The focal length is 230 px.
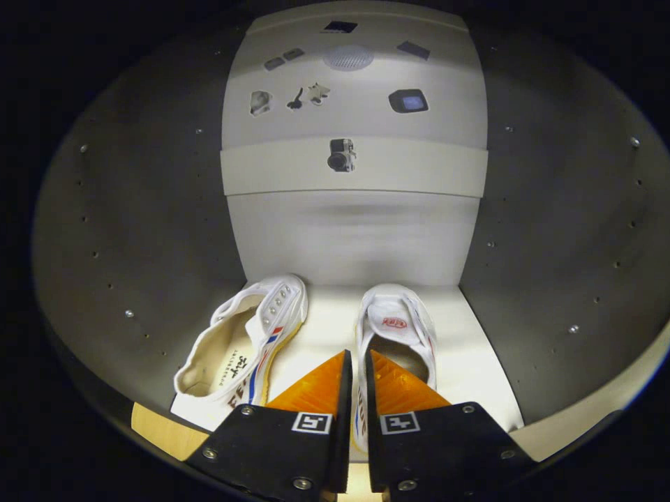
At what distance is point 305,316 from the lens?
0.276 m

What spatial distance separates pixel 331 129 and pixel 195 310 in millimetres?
291

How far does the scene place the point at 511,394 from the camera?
0.124 meters

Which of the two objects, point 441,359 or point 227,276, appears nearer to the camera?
point 441,359

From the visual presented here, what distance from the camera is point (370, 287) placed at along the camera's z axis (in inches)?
13.25

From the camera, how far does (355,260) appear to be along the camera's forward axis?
319 mm

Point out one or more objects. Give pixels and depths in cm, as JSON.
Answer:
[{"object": "shoe cabinet", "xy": [352, 229], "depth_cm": 29.6}]

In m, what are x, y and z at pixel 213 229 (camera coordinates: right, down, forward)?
(-0.158, -0.034, 0.268)

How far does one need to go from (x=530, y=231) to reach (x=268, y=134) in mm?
313

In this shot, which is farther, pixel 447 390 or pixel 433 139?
pixel 433 139

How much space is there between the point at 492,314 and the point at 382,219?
190mm

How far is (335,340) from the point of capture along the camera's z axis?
242 mm

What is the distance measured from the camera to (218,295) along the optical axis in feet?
0.904

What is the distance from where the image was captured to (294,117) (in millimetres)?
234

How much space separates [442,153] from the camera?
23.2 cm

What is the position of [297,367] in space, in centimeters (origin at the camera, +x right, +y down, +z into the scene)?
(-4.2, 13.7, 20.5)

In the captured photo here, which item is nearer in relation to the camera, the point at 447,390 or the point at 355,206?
the point at 447,390

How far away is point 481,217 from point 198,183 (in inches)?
13.91
